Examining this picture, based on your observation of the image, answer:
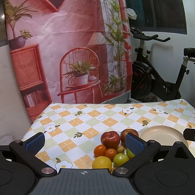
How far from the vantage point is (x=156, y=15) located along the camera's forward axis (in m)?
1.382

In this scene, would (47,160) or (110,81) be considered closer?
(47,160)

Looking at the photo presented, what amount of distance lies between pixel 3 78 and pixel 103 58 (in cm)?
98.1

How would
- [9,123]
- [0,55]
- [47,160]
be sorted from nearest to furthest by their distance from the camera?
[47,160] → [0,55] → [9,123]

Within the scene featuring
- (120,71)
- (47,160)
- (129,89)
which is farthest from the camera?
(129,89)

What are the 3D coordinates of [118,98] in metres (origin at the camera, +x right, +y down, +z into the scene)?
(0.260, 0.008, 1.525)

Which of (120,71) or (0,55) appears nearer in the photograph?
(0,55)

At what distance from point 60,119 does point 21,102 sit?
0.722m

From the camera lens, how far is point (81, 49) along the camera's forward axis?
102.8 centimetres

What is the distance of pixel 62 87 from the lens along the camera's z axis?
1.022m

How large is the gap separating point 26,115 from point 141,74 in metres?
1.422

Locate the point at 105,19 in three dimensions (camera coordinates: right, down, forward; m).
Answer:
(0.103, -0.781, 1.082)

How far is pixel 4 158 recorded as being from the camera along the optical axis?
56 mm

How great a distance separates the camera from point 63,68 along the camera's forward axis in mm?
976

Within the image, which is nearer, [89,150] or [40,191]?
[40,191]

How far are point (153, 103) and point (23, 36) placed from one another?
96.4 cm

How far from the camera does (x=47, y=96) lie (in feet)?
3.115

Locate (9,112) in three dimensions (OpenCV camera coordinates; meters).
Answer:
(-0.859, 0.140, 1.013)

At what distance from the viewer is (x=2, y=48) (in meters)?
0.823

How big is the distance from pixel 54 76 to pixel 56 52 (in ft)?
0.615

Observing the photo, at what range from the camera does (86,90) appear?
1.189 metres

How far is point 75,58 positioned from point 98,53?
254 mm

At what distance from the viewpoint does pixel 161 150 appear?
0.084 metres
